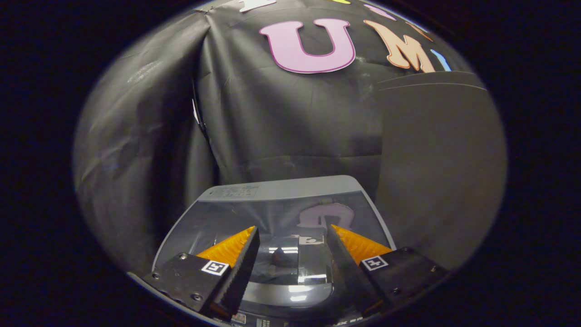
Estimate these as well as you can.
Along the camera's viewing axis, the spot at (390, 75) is 233 millimetres out.
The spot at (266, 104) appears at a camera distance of 329 millimetres.
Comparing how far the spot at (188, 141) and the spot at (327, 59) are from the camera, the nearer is the spot at (327, 59).
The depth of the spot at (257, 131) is 353 millimetres.
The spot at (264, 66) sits 293 millimetres from the camera.
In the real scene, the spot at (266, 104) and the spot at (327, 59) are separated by 210 millimetres, point to point.
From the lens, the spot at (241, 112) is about 334 millimetres away.
